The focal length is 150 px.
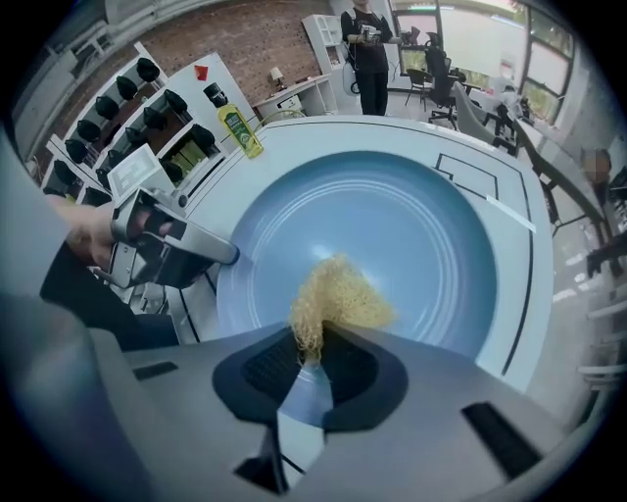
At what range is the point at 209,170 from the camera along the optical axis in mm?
1228

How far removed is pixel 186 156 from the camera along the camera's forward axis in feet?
3.77

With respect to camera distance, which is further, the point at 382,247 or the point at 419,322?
the point at 382,247

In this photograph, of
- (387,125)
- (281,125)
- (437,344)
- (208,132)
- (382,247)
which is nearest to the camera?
(437,344)

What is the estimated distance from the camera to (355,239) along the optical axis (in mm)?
146

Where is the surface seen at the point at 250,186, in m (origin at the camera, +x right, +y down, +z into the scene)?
(-0.129, -0.131, 0.282)

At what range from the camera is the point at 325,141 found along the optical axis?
10.53 inches

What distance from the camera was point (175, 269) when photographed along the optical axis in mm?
146

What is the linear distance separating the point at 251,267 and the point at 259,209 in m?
0.07

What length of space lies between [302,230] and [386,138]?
0.781ft

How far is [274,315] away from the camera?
13.8 centimetres

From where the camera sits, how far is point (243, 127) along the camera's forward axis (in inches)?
10.83

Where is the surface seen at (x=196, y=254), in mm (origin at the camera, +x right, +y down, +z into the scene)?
(-118, 5, 128)

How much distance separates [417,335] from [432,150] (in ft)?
0.87

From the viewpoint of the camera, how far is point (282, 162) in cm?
28.2

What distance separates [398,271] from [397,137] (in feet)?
0.82

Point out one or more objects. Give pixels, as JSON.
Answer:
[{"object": "plate", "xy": [402, 226]}, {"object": "person", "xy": [368, 49]}, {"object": "sponge", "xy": [337, 293]}]

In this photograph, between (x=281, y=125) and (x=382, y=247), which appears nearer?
(x=382, y=247)
